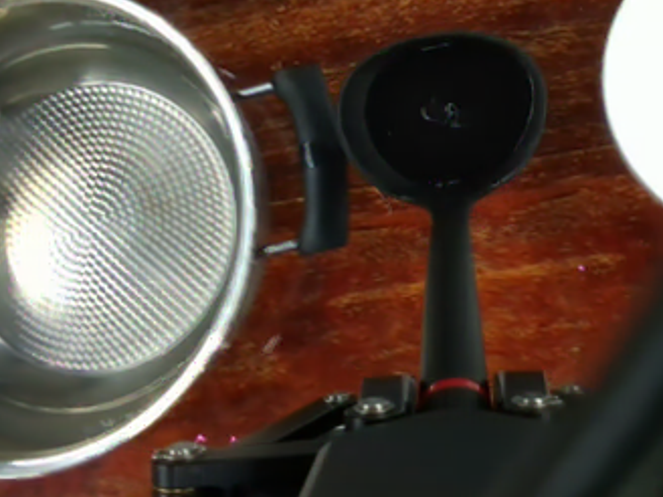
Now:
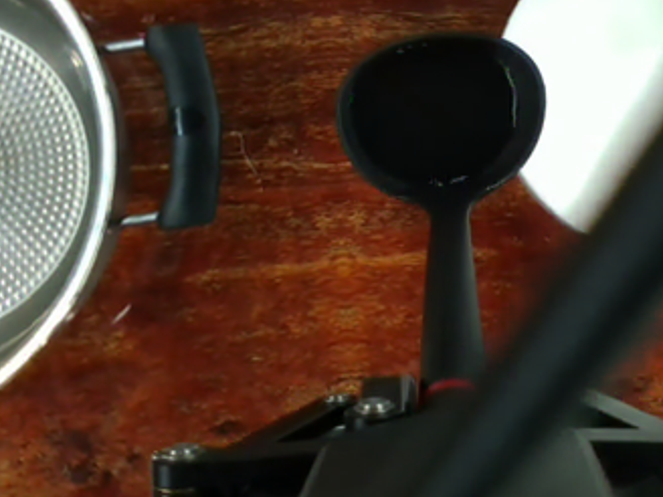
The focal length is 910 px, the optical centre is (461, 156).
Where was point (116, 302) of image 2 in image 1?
[266, 329]
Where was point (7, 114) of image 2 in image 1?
[158, 164]
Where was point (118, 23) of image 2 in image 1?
[250, 72]
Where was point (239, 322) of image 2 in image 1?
[381, 342]
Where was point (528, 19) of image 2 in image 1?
[631, 24]
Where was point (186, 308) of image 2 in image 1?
[331, 332]
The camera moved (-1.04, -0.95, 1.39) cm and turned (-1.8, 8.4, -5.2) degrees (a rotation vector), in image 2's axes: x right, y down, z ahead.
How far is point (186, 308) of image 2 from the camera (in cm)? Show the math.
Same point in image 1: (331, 332)
Lens distortion: small
With the camera's turn undone = (331, 332) rotated by (1.8, -8.4, 5.2) degrees = (177, 289)
Parallax in y = 289 − 308 = -19 px
Pixels from centre = 289 − 156 = 133 px
Depth = (focal length × move down − pixels from centre × move ahead) ÷ parallax = (910 × (-0.95) − 133 × 1.39) ÷ (-19) = (-864.5 − 184.87) ÷ (-19) = -1049.37 ÷ (-19) = 55.2 cm
